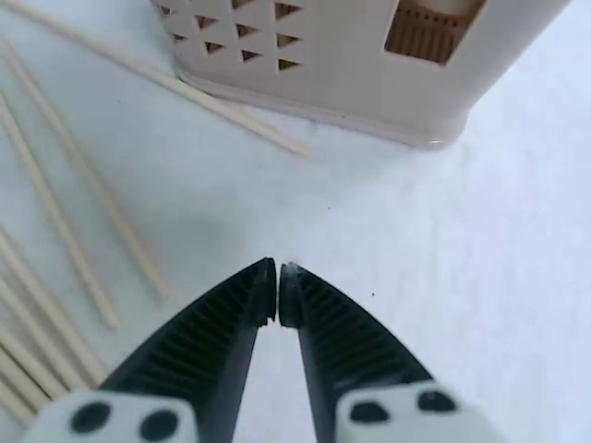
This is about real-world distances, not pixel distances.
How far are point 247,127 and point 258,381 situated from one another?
117 millimetres

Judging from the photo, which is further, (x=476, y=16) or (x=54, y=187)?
(x=54, y=187)

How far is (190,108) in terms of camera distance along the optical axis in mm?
211

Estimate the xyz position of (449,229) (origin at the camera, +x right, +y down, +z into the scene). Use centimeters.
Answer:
(7.3, 0.6, 19.3)

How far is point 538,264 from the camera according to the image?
0.19 meters

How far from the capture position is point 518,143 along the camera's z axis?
203 mm

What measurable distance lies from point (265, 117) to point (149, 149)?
5.9 centimetres

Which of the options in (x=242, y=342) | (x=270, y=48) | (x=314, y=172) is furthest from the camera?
(x=314, y=172)

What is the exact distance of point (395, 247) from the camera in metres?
0.19

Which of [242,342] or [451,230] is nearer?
[242,342]

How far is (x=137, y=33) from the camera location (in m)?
0.22

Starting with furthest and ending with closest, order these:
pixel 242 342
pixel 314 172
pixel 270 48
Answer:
pixel 314 172 > pixel 270 48 > pixel 242 342

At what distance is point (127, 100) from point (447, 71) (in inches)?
5.97

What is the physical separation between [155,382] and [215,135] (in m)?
0.14

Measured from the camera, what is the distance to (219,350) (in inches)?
3.77

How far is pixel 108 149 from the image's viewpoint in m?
0.21

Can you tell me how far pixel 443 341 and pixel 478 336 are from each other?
0.01 meters

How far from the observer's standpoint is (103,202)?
19.8 centimetres

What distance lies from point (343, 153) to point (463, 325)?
0.09 metres

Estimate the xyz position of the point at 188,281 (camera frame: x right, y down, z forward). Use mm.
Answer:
(-46, 29, 188)

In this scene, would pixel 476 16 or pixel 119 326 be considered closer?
pixel 476 16

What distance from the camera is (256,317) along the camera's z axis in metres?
0.12

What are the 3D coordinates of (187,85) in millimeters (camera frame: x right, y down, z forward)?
(-52, -66, 212)
